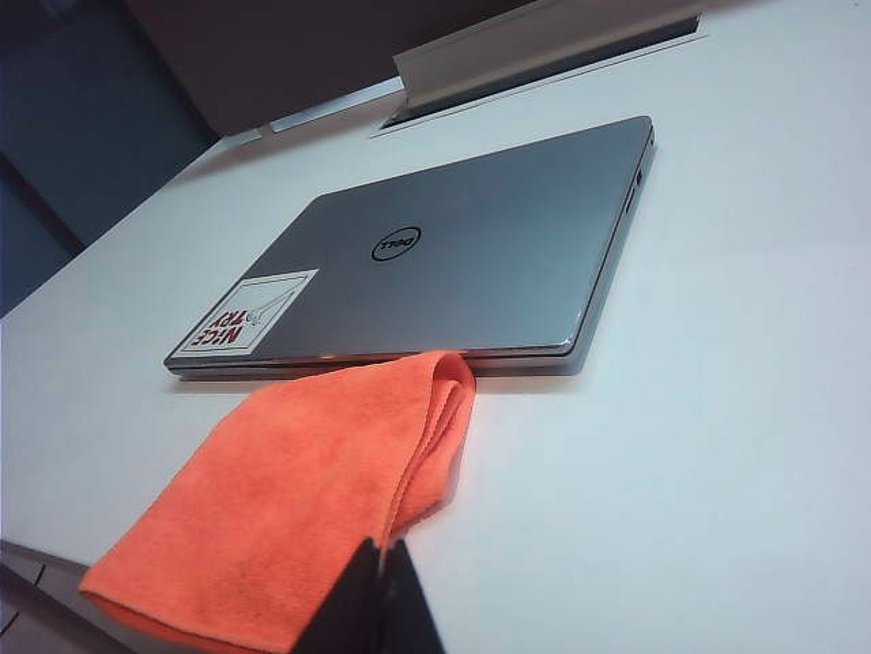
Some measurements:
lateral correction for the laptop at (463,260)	Right
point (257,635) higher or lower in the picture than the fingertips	Lower
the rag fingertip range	20.9 centimeters
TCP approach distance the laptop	28.3 centimeters
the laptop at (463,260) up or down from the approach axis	Down
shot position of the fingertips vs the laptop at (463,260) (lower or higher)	Lower
